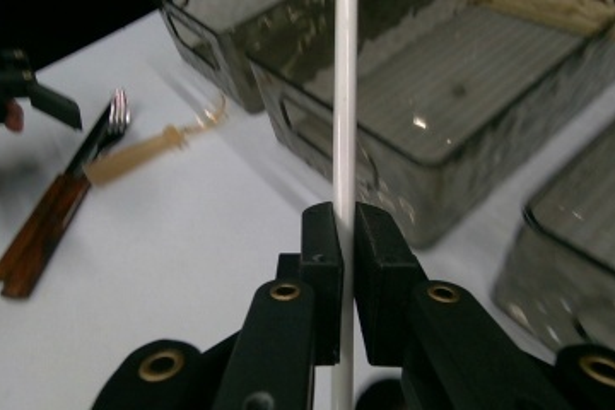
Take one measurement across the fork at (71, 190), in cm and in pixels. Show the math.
Physical size ~ 18.7 cm
Endpoints: (2, 295), (127, 107)
Size in the image = sqrt((127 - 2)**2 + (295 - 107)**2) = 226 px
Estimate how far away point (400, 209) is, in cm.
19.7
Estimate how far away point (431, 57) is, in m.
0.317
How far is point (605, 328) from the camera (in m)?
0.136
